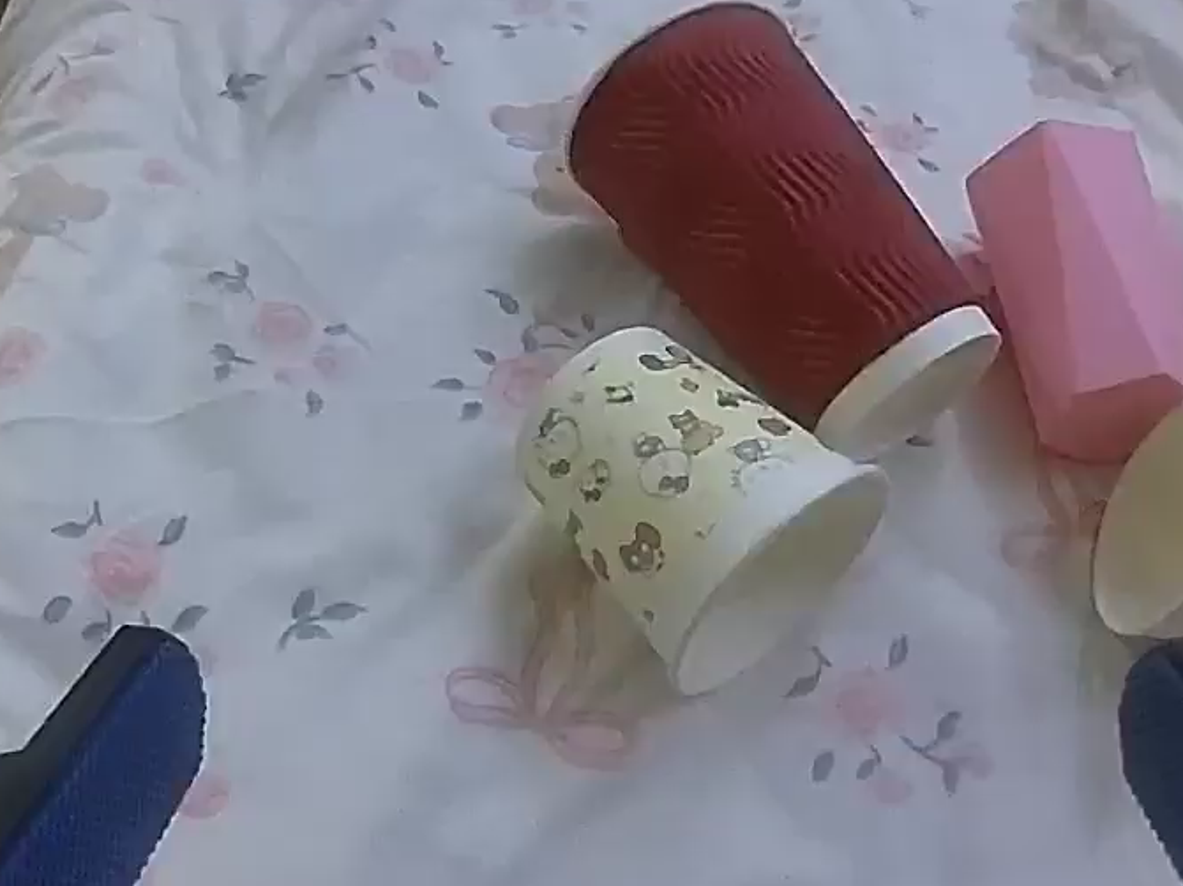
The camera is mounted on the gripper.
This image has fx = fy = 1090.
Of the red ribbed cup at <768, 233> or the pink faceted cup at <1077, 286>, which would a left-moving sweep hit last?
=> the red ribbed cup
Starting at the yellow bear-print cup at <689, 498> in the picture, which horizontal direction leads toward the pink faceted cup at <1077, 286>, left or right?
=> right
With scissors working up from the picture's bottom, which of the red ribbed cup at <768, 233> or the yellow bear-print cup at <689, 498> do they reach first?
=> the yellow bear-print cup
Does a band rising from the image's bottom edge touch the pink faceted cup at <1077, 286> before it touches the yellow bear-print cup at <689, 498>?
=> no
